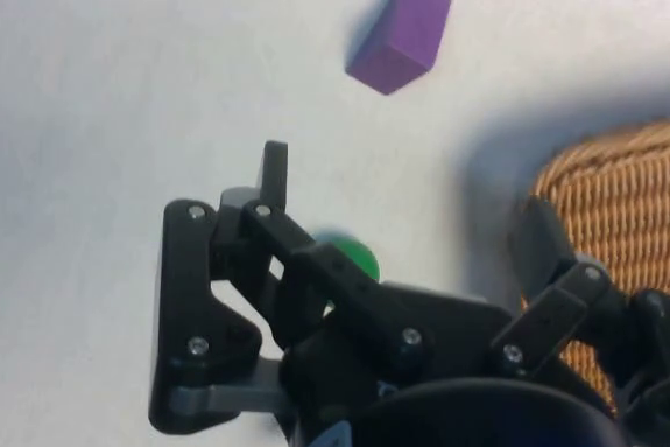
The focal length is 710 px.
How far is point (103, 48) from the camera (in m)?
0.347
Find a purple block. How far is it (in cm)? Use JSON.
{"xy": [402, 39], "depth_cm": 33.5}
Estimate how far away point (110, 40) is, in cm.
34.5
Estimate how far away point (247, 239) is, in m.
0.175
